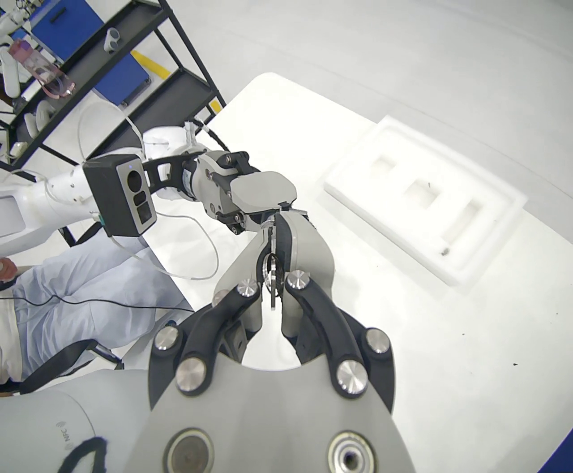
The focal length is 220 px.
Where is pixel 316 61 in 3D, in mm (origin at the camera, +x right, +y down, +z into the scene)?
(257, -1125, 1425)

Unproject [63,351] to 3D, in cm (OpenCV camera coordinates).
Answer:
(-56.0, 33.2, 50.5)

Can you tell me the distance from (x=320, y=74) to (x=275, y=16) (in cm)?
87.8

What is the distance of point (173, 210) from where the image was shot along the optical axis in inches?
22.10

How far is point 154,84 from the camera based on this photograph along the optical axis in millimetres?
1766

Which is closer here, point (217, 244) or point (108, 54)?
point (217, 244)

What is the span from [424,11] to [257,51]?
1.236m

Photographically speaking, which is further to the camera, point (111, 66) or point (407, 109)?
point (407, 109)

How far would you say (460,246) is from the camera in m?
0.352

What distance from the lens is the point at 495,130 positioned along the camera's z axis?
38.43 inches

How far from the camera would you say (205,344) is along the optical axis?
6.5 cm

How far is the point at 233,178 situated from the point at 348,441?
7.46 inches

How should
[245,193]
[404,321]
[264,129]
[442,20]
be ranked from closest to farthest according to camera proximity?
1. [245,193]
2. [404,321]
3. [264,129]
4. [442,20]

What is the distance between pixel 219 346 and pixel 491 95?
1.692 metres

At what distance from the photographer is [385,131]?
0.443 metres

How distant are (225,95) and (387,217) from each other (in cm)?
159.4

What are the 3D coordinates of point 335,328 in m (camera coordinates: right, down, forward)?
(0.019, 0.034, 0.069)

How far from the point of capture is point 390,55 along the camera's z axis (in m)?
1.283

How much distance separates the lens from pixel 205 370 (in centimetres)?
5.7

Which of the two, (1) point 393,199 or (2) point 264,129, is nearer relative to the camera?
(1) point 393,199

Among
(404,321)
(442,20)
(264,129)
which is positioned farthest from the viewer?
(442,20)

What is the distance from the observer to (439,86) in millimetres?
1133

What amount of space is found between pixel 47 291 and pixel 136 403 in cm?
55.9
